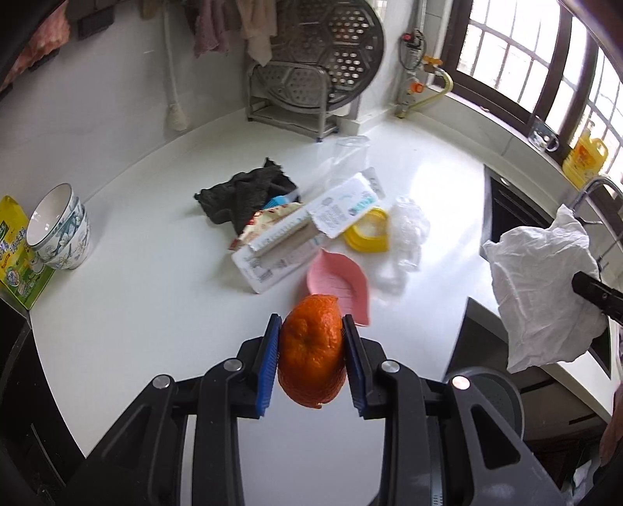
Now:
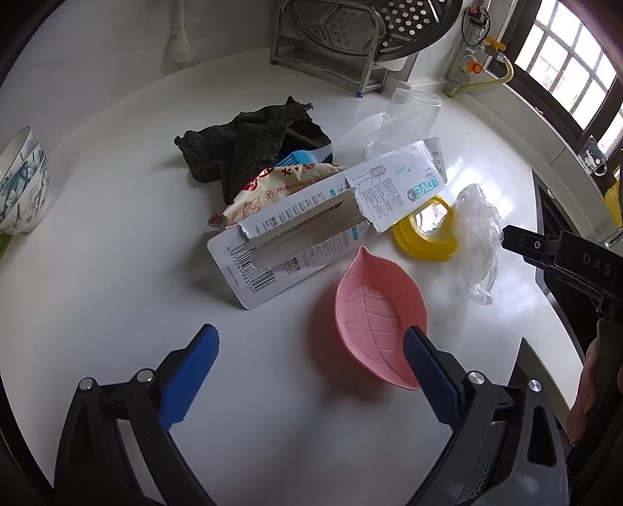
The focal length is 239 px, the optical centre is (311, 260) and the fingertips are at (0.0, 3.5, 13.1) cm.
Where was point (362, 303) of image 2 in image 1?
[327, 282]
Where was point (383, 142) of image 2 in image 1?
[336, 177]
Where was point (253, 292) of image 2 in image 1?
[261, 282]
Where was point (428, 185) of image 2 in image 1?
[365, 202]
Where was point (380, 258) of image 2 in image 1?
[335, 254]
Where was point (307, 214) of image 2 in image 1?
[286, 234]
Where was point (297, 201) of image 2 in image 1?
[279, 227]
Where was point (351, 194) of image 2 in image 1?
[311, 219]
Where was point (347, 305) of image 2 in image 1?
[317, 285]
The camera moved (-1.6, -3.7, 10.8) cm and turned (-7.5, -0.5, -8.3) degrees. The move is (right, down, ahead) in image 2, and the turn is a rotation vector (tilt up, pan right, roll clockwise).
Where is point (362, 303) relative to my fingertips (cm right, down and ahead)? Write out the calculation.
In image 1: (327, 282)
Lens distortion: small
Without the rotation = (327, 282) rotated by (7.5, 0.5, 8.3) degrees = (328, 253)
Shift in y = 253 - 303 = -50 px
Pixels from centre = 253 - 260 = -7 px
Depth = (focal length * move down - pixels from centre * move ahead) / shift = (239 * (-3.7) - (-7) * 10.8) / (-50) = (-884.3 - (-75.6)) / (-50) = -808.7 / (-50) = 16.2 cm
Right of the camera: about 3.6 cm
Down from the camera: about 3.0 cm
Offset = (right, down, depth) - fingertips = (3.6, 3.0, 16.2) - (0.0, 3.5, 13.1) = (3.6, -0.5, 3.1) cm
Is that point where the fingertips would close? no
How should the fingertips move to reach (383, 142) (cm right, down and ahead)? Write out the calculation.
In image 1: (336, 177)
Lens distortion: too large to triangulate
Depth: about 22.4 cm
Right of the camera: about 7.7 cm
Down from the camera: about -12.6 cm
Offset = (right, down, depth) - fingertips = (7.7, -12.6, 22.4) - (0.0, 3.5, 13.1) = (7.7, -16.1, 9.3) cm
Is that point where the fingertips would close? no
